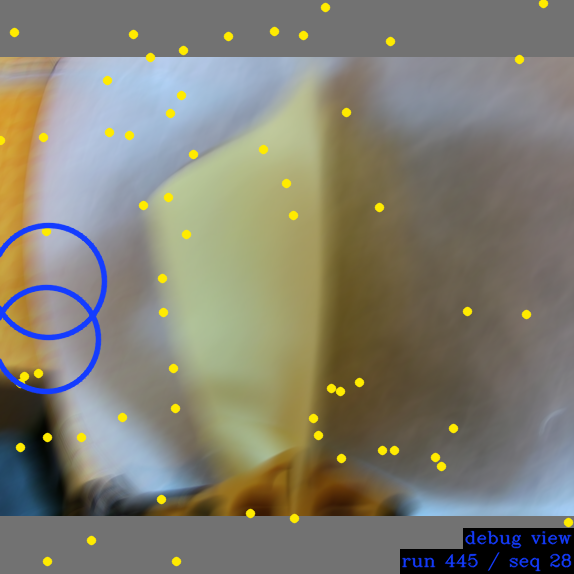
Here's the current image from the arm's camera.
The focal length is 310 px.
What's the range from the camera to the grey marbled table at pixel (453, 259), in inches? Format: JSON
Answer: {"answer_in": 2.5}
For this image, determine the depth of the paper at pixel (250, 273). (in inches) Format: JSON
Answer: {"answer_in": 3.8}
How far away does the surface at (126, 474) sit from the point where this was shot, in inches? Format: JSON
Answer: {"answer_in": 9.9}
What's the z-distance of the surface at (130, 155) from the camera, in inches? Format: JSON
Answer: {"answer_in": 5.2}
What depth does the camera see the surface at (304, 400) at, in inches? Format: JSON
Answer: {"answer_in": 3.6}
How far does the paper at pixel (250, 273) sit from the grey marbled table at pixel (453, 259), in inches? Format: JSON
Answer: {"answer_in": 2.3}
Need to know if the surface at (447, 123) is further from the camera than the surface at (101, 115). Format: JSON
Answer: {"answer": false}
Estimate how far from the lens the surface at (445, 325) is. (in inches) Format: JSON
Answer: {"answer_in": 2.7}
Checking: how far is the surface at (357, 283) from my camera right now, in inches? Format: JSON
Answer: {"answer_in": 3.1}
